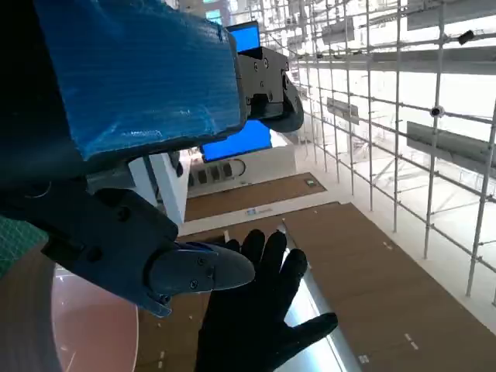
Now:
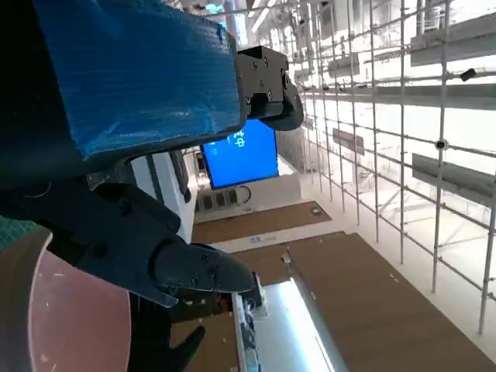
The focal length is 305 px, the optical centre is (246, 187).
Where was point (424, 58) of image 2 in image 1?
[421, 21]
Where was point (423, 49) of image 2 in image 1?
[420, 11]
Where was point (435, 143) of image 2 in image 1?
[431, 111]
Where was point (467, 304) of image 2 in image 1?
[457, 269]
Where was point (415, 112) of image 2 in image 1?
[410, 79]
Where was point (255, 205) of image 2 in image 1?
[250, 178]
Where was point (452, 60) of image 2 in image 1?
[450, 22]
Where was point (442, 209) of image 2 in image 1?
[435, 177]
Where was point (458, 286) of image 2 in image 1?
[449, 251]
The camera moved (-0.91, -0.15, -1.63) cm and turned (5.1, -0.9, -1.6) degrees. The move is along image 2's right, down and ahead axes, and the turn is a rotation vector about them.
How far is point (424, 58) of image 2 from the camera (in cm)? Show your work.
In image 1: (421, 21)
Lens distortion: small
Corrected for the turn = (421, 21) rotated by (-5.1, 0.9, 1.6) degrees = (424, 58)
Disparity in x = 424 - 424 = 0 px, too small to triangulate
Estimated depth ~ 276.0 cm
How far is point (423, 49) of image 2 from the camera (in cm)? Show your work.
In image 1: (420, 11)
Lens distortion: small
Corrected for the turn = (420, 11) rotated by (-5.1, 0.9, 1.6) degrees = (423, 49)
Disparity in x = 423 - 423 = 0 px, too small to triangulate
Estimated depth ~ 274.5 cm
